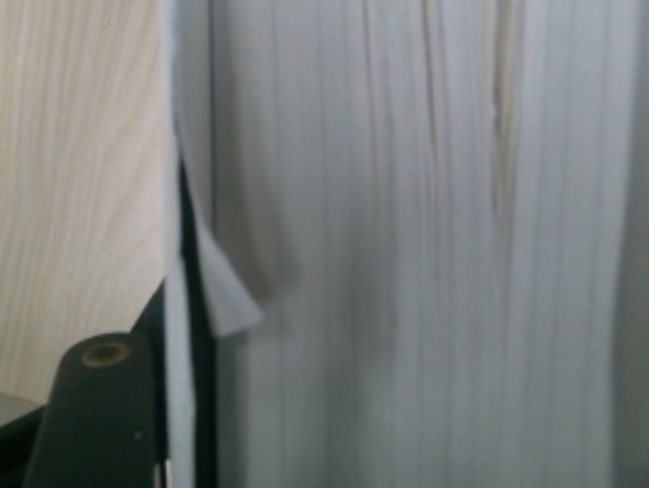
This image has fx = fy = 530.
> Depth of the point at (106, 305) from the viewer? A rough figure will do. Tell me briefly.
The point at (106, 305) appears at a camera distance of 0.25m.
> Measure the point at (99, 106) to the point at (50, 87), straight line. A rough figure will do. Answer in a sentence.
The distance separating the point at (99, 106) and the point at (50, 87) is roughly 0.03m.
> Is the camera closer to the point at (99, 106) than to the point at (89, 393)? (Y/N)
N
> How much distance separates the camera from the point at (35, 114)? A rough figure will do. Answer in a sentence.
Along the camera's viewing axis, the point at (35, 114) is 0.25m out.
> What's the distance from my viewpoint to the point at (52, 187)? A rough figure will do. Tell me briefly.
Measured from the camera, the point at (52, 187) is 0.25m away.
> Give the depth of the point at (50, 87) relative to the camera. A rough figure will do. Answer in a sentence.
The photo places the point at (50, 87) at a depth of 0.25m.
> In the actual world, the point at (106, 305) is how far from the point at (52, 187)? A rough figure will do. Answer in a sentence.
The real-world distance between the point at (106, 305) and the point at (52, 187) is approximately 0.06m.
